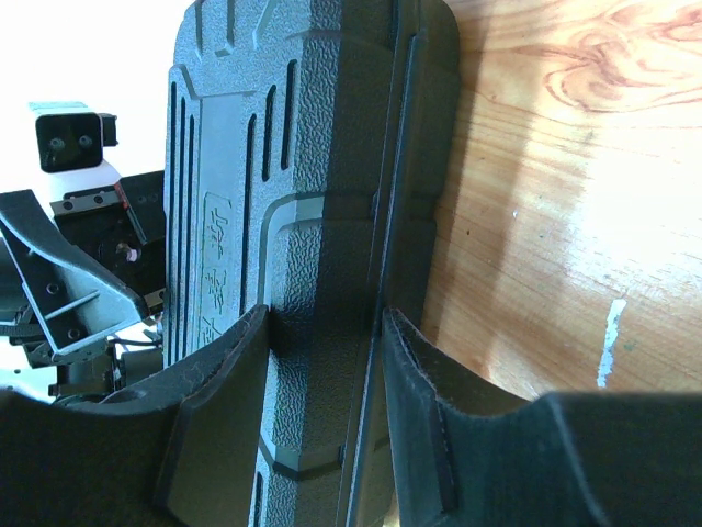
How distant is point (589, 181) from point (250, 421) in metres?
0.116

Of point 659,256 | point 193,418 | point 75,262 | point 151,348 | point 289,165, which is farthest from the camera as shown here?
point 151,348

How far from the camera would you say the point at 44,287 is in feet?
0.794

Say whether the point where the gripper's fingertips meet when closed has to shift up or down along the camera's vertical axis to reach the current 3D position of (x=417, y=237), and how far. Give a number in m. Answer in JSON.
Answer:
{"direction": "up", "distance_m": 0.028}

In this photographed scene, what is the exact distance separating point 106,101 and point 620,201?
76.7 cm

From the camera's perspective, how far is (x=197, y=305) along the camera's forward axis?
20.1 centimetres

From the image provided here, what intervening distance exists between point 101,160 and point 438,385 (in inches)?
12.61

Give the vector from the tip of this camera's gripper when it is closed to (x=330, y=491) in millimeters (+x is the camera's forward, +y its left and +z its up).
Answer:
(5, 0, -64)

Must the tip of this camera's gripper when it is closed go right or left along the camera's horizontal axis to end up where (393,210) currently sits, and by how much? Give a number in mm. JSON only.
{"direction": "right", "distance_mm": 20}

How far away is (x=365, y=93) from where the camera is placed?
12.0cm

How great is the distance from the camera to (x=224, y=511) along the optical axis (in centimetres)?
9.3

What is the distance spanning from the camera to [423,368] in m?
0.091

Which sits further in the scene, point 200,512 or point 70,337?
point 70,337

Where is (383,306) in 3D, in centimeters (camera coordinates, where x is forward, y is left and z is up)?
(14.0, -1.2, -1.5)

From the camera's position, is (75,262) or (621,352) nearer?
(621,352)

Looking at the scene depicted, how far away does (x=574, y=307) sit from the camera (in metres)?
0.125

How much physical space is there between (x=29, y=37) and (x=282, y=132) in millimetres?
703

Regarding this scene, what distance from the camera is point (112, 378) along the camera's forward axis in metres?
0.519

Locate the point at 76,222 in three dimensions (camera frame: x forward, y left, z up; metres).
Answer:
(0.287, 0.184, 0.026)

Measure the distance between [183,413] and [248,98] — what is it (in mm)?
111

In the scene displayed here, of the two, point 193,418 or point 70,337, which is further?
point 70,337

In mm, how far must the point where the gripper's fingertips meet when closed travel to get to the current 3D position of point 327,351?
16

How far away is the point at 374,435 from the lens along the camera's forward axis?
153mm

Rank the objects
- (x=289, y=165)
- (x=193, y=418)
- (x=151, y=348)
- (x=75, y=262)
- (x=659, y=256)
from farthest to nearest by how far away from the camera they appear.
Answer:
(x=151, y=348), (x=75, y=262), (x=289, y=165), (x=659, y=256), (x=193, y=418)

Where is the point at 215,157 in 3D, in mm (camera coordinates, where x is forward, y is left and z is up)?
(171, 53, 41)

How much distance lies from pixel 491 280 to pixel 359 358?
53 mm

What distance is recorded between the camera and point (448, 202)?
16.4 centimetres
